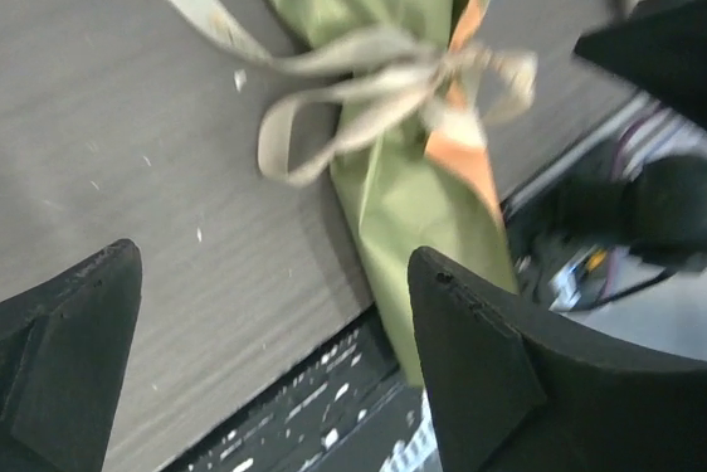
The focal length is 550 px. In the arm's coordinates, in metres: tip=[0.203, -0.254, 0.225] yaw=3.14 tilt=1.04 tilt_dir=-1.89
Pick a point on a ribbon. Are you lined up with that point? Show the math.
Ribbon: pixel (365, 87)
Where the gripper would land if it went straight down: (122, 245)
Offset right in the image ≈ 0.134 m
Offset up in the image ≈ 0.098 m
Image right, in the arm's axes = (cos(yaw), sin(yaw)) = (cos(3.14), sin(3.14)) = (-1.000, 0.002)
Image up, in the arm's axes = (-sin(yaw), cos(yaw)) = (-0.002, -1.000)
Move = offset right * image right + offset up * image up = 0.134 * (-1.000, 0.002) + 0.098 * (-0.002, -1.000) = (-0.134, -0.098) m
Goal = tip + move = (0.203, -0.254) + (-0.134, -0.098) = (0.069, -0.352) m
Distance to move = sqrt((-0.134)^2 + (-0.098)^2) = 0.166 m
Lined up (within 0.02 m)? 0.166 >= 0.02, so no
